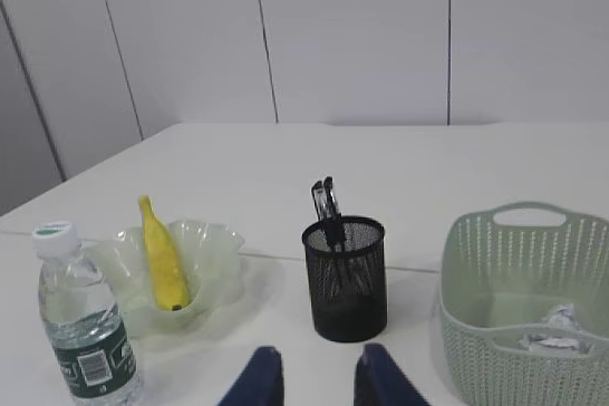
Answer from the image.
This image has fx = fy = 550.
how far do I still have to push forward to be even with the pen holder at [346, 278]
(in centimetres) 35.8 cm.
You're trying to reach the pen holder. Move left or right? Right.
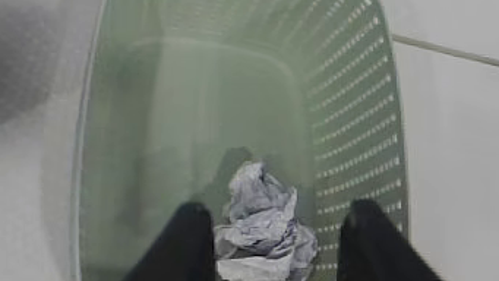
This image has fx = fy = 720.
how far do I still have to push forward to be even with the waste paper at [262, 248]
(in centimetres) 19.4 cm.
